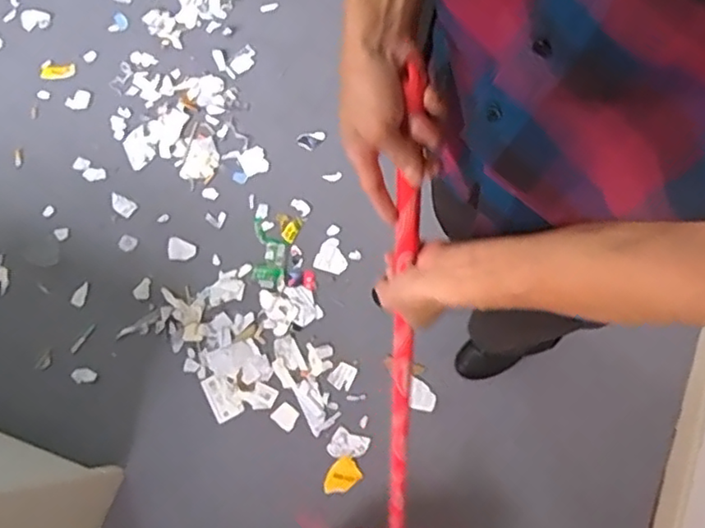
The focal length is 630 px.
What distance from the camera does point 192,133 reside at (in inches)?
59.85

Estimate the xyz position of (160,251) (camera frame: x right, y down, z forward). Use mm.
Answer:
(-440, -29, 1452)

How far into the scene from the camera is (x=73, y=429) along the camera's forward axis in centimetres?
134.9

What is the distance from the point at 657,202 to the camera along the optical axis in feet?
1.127

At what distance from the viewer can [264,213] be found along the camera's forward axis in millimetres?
1469

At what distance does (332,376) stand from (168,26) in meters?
0.974

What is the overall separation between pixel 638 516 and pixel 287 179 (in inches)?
41.19

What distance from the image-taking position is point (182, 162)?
1506 millimetres

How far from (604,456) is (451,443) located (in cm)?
30.3

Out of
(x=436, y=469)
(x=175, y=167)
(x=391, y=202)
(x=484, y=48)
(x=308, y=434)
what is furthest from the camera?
(x=175, y=167)

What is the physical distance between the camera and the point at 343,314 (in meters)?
1.407

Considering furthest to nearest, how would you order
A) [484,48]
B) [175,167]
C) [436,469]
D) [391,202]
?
[175,167], [436,469], [391,202], [484,48]

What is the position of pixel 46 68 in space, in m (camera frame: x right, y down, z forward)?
(-0.764, -0.488, 1.571)

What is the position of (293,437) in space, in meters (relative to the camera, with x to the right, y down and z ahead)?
(-0.125, 0.368, 1.355)

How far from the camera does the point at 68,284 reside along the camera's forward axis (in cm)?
144.9

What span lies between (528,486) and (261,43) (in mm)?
1201

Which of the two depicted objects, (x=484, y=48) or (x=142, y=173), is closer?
(x=484, y=48)

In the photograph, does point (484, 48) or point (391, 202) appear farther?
point (391, 202)

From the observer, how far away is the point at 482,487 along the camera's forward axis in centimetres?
122.5

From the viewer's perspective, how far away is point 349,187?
57.34 inches

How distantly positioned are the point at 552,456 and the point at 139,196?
1072 mm

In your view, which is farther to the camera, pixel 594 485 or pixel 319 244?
pixel 319 244

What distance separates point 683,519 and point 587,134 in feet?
3.881
